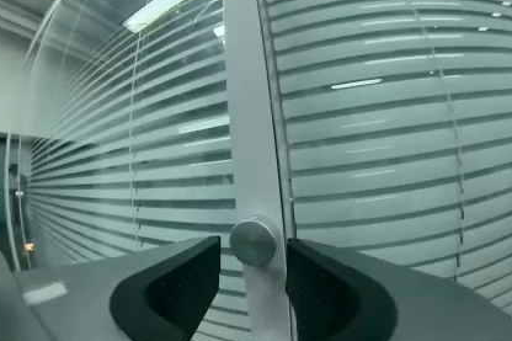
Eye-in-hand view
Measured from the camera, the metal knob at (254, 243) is 0.10 m away.
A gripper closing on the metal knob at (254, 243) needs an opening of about 0.03 m.
